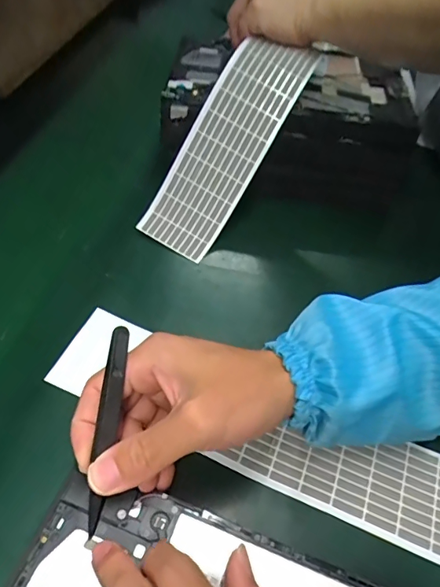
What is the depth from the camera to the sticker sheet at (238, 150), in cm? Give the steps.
Edge pixels: (282, 46), (166, 247)
Physical size across the line of sight ≈ 21.3 cm
Size in the image = √((282 - 166)² + (247 - 46)²) = 232 px
Focal length ≈ 450 px
Distance = focal length · physical size / size in the image = 450 · 21.3 / 232 = 41.3 cm
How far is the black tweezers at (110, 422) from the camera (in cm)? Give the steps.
Edge pixels: (124, 326), (88, 542)
Physical size across the line of sight ≈ 11.9 cm
Size in the image = √((124 - 88)² + (542 - 326)²) = 219 px
Distance = focal length · physical size / size in the image = 450 · 11.9 / 219 = 24.5 cm
